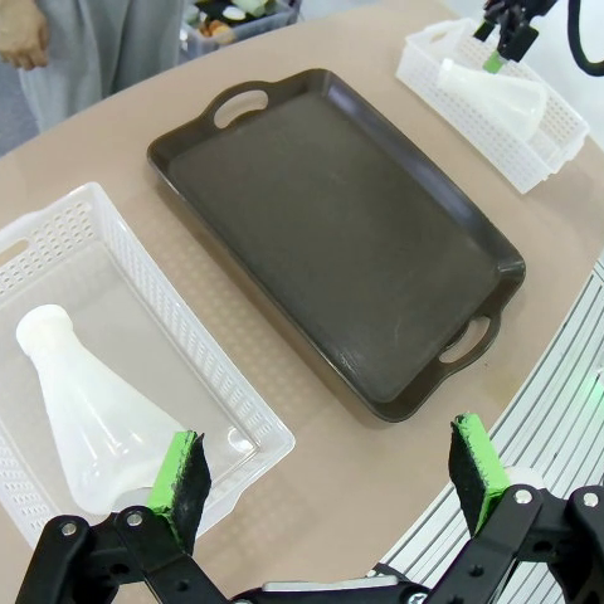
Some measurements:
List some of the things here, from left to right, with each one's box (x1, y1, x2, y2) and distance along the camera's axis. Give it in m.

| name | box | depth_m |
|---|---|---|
| white plastic flask | [16, 305, 184, 515] | 0.300 |
| dark brown serving tray | [148, 69, 525, 422] | 0.494 |
| gray plastic bin | [180, 0, 299, 59] | 1.695 |
| white plastic basket | [396, 19, 589, 193] | 0.661 |
| white plastic flask | [438, 58, 549, 141] | 0.598 |

